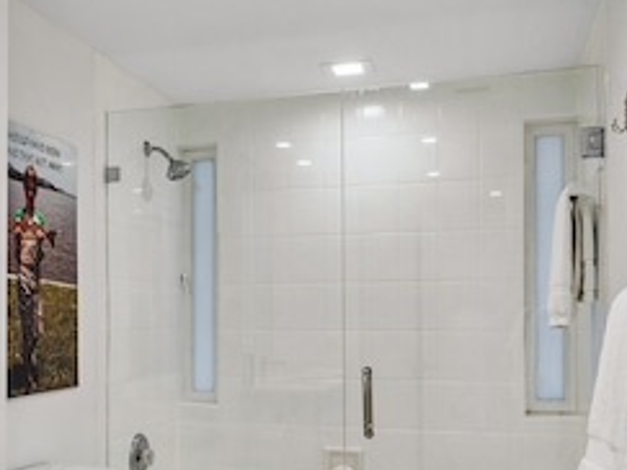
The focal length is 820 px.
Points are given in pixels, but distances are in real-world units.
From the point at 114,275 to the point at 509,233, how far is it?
1.58 meters

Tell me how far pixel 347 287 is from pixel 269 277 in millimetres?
333

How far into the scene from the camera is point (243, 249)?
11.6 feet

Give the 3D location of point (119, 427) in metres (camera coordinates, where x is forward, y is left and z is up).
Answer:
(3.17, 0.78, -0.78)

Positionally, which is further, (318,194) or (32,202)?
(318,194)

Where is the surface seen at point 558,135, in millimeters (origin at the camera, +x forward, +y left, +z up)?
(3290, -890, 353)

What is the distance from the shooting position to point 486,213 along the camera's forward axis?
3.44 metres

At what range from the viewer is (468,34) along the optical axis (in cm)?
323

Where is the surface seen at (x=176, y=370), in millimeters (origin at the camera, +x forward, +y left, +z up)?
(3504, 604, -596)

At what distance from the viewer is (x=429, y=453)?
3363 mm

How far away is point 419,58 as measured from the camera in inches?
136

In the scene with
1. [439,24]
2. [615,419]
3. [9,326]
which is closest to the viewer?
[615,419]

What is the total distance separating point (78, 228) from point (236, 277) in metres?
0.81

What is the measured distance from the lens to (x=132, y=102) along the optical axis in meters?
3.51

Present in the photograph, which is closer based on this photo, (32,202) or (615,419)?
(615,419)

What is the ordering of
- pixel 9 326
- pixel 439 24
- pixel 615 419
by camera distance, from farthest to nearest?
pixel 439 24, pixel 9 326, pixel 615 419

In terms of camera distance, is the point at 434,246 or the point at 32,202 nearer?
the point at 32,202

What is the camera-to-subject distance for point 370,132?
3.43 meters

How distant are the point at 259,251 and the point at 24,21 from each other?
135cm

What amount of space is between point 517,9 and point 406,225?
90cm

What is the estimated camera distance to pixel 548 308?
10.0ft

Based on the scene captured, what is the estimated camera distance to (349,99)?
135 inches

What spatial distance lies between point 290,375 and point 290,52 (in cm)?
130
